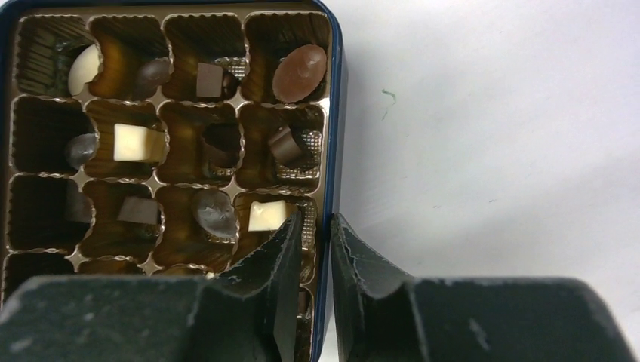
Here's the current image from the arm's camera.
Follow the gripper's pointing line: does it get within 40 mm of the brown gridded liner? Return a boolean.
False
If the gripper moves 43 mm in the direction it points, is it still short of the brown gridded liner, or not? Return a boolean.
True
